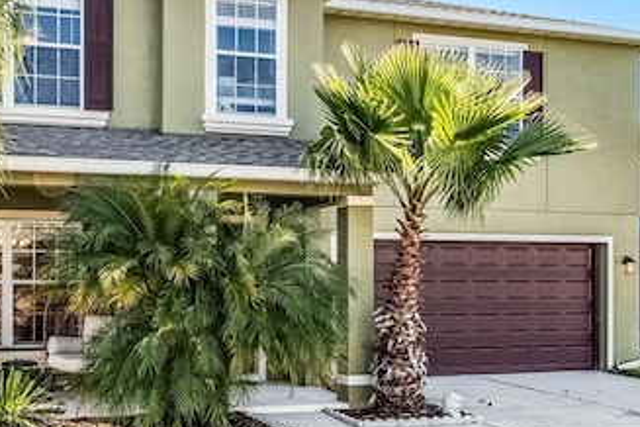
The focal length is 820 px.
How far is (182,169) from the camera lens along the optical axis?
9.20 metres

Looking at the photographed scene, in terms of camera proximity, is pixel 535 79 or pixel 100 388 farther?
pixel 535 79

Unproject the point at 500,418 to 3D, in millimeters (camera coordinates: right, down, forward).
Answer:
(2156, 2462, 10086)

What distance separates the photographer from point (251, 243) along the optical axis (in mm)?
8231

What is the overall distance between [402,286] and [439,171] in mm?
1485

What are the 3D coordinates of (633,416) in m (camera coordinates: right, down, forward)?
(3.83, 2.49, 10.40)

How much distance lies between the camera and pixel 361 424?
9233 mm

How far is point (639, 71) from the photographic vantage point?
1530 cm

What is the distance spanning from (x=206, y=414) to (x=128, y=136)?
430 cm

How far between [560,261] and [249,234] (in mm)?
8269

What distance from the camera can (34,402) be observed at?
8166 mm

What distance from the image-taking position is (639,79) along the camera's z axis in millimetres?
15321

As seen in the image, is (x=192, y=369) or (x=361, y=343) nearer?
(x=192, y=369)

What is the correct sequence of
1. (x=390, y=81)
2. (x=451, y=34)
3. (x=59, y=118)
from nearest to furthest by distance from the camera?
(x=390, y=81)
(x=59, y=118)
(x=451, y=34)

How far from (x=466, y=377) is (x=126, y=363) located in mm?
7545

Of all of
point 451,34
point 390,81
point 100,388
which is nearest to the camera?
point 100,388

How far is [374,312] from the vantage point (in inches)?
412

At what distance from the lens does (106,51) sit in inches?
440

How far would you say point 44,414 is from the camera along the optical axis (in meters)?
8.29

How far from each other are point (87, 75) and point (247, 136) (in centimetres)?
235

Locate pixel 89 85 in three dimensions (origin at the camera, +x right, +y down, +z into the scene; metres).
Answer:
(-3.16, -1.75, 11.08)

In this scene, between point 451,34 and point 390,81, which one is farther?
point 451,34

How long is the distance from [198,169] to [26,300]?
3561 millimetres
